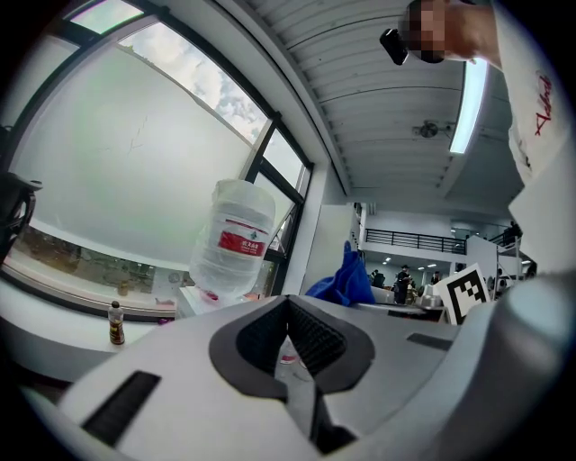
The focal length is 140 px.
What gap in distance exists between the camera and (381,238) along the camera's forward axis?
6.539m

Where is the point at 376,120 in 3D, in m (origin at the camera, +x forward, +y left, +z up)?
(1.223, -1.089, 1.361)

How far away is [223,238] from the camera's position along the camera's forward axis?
42.5 centimetres

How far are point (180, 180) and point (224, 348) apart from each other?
108.0cm

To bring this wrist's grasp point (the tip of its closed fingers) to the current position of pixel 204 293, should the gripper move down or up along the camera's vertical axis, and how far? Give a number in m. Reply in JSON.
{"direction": "down", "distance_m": 0.164}

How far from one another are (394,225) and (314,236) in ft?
22.958

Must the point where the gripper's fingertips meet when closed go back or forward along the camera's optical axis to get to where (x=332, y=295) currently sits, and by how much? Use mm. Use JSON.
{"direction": "forward", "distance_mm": 57}

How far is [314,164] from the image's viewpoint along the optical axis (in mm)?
2012

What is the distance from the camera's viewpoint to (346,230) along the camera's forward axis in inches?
56.40

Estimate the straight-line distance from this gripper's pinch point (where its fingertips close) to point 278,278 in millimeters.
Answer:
1681

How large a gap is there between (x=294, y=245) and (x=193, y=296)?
4.535 feet

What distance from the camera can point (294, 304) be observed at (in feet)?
0.308

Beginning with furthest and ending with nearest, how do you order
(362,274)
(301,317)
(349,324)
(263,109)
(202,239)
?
(263,109), (202,239), (362,274), (301,317), (349,324)

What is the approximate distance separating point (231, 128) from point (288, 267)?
1617mm

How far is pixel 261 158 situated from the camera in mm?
1171

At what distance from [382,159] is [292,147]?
146.3 cm

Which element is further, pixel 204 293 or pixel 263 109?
pixel 263 109

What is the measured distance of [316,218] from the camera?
1689 mm

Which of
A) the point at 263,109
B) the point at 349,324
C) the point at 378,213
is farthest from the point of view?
the point at 378,213

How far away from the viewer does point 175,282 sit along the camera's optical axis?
3.408ft

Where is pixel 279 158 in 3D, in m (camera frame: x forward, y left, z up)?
(1.564, 0.108, 0.898)

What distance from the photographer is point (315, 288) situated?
18.3cm

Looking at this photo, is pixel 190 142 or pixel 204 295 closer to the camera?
pixel 204 295

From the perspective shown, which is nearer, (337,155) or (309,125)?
(309,125)

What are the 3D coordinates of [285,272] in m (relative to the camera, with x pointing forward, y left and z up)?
(1.680, 0.031, -0.533)

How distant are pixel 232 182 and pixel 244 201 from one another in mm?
83

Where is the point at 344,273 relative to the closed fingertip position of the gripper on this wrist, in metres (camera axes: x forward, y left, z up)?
(0.061, -0.068, -0.004)
